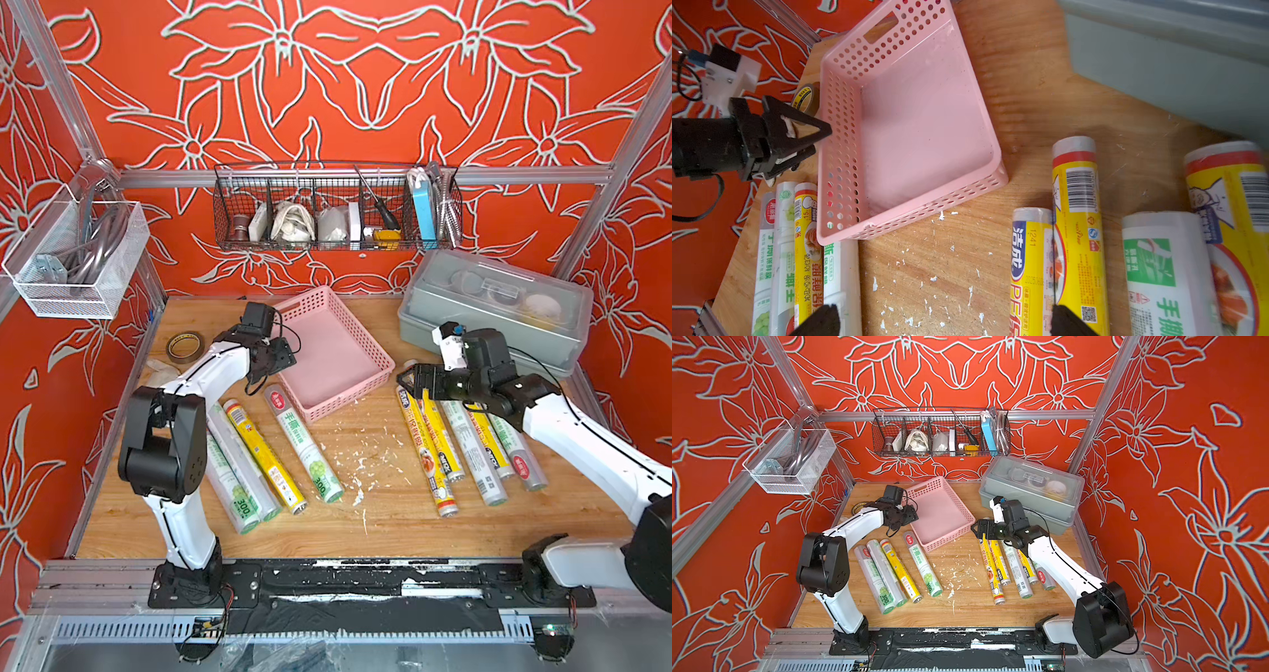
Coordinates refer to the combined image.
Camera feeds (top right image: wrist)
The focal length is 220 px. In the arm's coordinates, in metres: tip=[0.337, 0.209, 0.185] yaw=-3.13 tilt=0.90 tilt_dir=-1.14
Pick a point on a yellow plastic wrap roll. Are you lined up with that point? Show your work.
Yellow plastic wrap roll: at (1032, 290)
Where the gripper would land if it went straight down: (1015, 297)
Offset right in the image ≈ 0.015 m
Offset up in the image ≈ 0.007 m
Image right, in the arm's axes = (cos(yaw), sin(yaw)) = (cos(-3.13), sin(-3.13)) = (-1.000, -0.012)
Image up, in the arm's axes = (-sin(yaw), cos(yaw)) = (0.012, -1.000)
Move = offset right · image right + offset up · image up = 0.015 · (-1.000, -0.012) + 0.007 · (0.012, -1.000) = (-0.015, -0.007) m
New position = tip + move = (0.337, 0.209) + (-0.015, -0.007) = (0.322, 0.202) m
Length of the move = √((-0.015)² + (-0.007)²) = 0.017 m
Lined up (within 0.02 m)? 0.017 < 0.02, so yes
